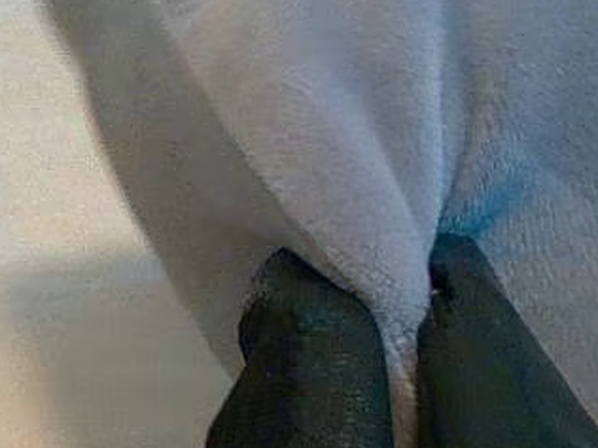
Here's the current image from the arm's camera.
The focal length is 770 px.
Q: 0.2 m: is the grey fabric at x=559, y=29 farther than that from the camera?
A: No
